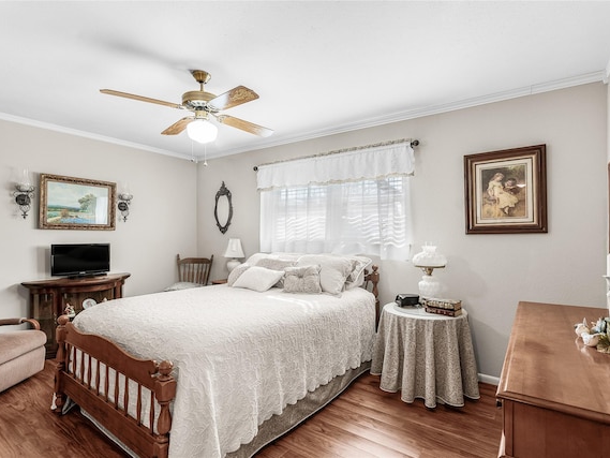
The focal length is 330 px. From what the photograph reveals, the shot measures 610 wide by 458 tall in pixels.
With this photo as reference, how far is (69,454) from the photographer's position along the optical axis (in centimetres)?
204

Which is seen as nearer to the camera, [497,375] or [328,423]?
[328,423]

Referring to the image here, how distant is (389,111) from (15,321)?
162 inches

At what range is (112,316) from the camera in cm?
234

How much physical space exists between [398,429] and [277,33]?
272cm

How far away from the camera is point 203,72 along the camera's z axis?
252 centimetres

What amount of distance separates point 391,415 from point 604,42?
2918 mm

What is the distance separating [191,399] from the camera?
1657 mm

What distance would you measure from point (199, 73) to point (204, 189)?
9.74 ft

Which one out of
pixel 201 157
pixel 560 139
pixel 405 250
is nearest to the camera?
pixel 560 139

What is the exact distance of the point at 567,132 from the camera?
262 cm

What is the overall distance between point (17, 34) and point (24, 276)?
263cm

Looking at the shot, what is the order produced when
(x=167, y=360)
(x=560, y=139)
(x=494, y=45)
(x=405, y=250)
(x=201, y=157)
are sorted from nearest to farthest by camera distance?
(x=167, y=360) → (x=494, y=45) → (x=560, y=139) → (x=405, y=250) → (x=201, y=157)

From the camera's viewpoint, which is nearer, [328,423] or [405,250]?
[328,423]

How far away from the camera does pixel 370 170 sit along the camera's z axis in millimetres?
3585

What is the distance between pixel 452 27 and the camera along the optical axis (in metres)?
1.98

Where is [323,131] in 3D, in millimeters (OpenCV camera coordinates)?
(220, -1167, 3974)

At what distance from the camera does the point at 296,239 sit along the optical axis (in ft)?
13.7

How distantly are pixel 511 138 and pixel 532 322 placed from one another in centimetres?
178

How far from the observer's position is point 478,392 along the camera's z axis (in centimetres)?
268

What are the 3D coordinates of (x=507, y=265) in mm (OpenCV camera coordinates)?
(1766, 317, 2850)

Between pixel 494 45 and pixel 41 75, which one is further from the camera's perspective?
pixel 41 75

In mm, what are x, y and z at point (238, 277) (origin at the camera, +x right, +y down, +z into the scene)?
(-728, 530, 3678)
